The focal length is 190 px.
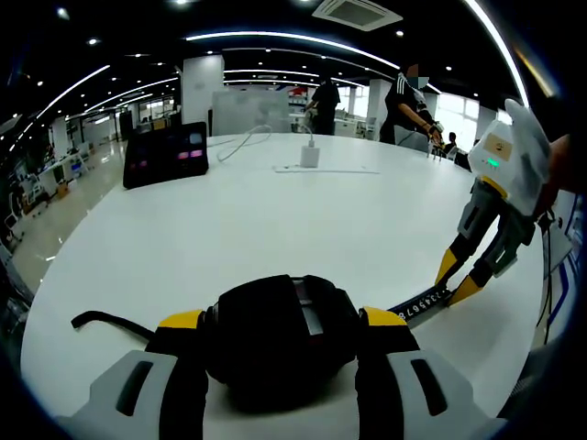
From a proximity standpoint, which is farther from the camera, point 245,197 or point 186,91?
point 186,91

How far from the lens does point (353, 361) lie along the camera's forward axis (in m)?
0.122

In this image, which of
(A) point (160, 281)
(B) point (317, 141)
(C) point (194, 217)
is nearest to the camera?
(A) point (160, 281)

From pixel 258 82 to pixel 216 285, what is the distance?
6.601 m

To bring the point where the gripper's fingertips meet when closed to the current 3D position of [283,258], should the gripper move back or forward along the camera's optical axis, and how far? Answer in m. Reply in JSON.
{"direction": "forward", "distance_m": 0.103}

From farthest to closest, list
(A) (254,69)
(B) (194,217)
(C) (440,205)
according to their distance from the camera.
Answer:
1. (A) (254,69)
2. (C) (440,205)
3. (B) (194,217)

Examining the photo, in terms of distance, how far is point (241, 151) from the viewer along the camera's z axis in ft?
2.000

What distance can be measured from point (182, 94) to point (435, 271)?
5092 millimetres

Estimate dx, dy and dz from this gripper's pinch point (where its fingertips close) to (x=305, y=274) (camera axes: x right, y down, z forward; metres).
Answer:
(0.015, -0.005, 0.084)

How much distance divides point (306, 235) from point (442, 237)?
0.250 metres

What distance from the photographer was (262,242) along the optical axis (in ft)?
0.780

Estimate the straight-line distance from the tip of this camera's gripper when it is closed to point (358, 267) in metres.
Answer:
0.123

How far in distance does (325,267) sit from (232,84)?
6.620 meters

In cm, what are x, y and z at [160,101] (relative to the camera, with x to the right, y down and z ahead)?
(-350.6, -335.3, 363.9)

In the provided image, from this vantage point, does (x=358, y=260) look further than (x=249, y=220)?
No

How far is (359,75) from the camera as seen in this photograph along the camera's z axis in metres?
4.485

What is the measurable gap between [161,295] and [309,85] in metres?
6.588

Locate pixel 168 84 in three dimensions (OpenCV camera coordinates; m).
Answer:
(-3.293, -3.819, 3.518)

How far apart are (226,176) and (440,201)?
55.3cm

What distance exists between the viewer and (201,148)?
1.343ft

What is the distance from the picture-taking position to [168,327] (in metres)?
0.072

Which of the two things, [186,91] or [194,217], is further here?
[186,91]

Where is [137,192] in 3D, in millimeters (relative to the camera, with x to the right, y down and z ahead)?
(-345, -71, 341)

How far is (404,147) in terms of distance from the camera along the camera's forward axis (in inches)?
46.50

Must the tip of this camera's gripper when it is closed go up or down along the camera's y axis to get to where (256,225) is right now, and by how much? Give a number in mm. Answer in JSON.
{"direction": "up", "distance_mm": 56}

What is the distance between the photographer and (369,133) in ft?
15.868

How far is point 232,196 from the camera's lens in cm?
33.5
